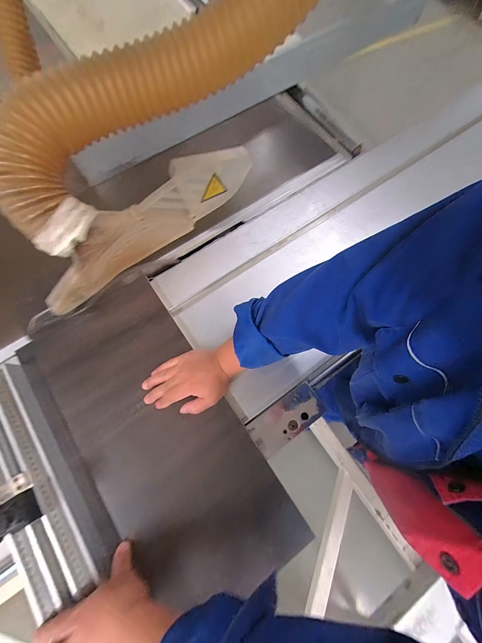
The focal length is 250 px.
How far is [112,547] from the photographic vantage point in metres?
0.420

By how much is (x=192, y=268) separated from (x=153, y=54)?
0.346 metres

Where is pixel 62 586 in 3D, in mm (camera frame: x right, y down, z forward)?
(-263, 391, 372)

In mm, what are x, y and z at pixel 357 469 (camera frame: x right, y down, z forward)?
(235, 297, 508)

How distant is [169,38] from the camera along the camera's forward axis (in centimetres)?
30.8

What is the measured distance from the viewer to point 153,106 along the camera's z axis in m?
0.356

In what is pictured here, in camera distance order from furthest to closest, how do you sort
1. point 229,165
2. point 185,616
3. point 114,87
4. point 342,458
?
point 342,458 > point 229,165 > point 114,87 > point 185,616

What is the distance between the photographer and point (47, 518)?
0.391 meters

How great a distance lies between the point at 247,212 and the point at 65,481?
0.655 meters

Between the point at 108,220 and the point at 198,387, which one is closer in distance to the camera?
the point at 108,220

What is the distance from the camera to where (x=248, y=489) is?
17.86 inches

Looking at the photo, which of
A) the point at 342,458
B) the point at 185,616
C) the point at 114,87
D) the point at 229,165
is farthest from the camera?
the point at 342,458

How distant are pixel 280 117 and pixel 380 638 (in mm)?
1027

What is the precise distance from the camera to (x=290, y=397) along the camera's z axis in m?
0.511

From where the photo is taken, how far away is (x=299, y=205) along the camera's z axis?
0.646 metres

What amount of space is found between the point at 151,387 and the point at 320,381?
33.6 centimetres

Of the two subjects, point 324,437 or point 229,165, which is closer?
point 229,165

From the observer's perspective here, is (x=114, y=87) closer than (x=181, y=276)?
Yes

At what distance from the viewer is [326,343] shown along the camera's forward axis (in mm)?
323

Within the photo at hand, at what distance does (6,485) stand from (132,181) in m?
0.699

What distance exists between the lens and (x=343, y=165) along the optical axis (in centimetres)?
71.5

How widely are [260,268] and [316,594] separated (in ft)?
2.112

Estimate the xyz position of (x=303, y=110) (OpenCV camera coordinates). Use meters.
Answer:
(0.183, -0.623, 0.742)
